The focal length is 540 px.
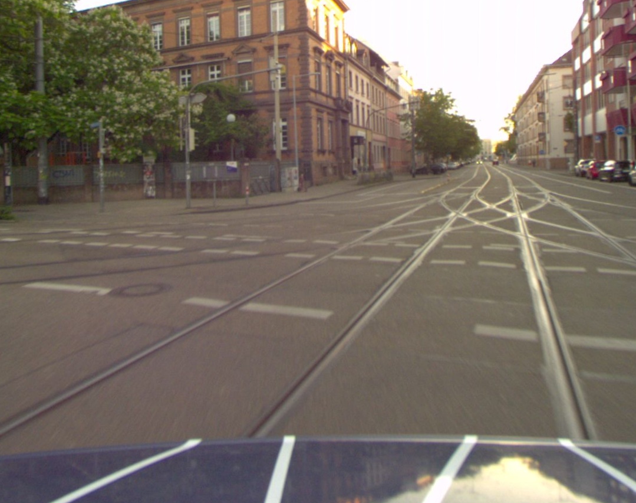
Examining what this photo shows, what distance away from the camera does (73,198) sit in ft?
78.7

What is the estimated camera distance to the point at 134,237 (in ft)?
42.9

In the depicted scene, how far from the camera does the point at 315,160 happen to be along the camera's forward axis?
37.3m

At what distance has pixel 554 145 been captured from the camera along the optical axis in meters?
79.9

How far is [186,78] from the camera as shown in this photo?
42.0 meters

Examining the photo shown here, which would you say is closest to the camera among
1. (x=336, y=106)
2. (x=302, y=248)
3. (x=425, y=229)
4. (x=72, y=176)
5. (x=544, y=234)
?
(x=302, y=248)

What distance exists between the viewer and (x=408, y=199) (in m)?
23.2

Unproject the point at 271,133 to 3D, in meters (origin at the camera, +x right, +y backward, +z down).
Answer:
(-2.97, -32.14, -7.30)

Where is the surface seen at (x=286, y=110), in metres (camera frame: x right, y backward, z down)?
(-2.29, -36.00, -9.76)

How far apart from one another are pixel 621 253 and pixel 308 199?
17.5 meters

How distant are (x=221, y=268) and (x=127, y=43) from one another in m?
18.9

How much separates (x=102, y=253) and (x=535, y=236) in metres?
9.07

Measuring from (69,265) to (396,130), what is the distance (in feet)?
228

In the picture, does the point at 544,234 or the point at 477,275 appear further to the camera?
the point at 544,234

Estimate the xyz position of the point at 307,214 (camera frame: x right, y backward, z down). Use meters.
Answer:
(-0.39, -17.96, -1.29)

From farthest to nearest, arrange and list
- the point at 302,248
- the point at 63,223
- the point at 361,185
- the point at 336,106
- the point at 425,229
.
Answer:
the point at 336,106
the point at 361,185
the point at 63,223
the point at 425,229
the point at 302,248

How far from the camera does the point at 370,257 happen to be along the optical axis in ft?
32.2

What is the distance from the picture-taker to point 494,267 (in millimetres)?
8753

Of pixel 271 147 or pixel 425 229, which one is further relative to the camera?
pixel 271 147

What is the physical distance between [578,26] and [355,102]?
27.6 m

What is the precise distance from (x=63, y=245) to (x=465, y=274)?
8.72 m

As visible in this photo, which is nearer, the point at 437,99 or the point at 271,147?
the point at 271,147

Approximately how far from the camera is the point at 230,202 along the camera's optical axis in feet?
79.6
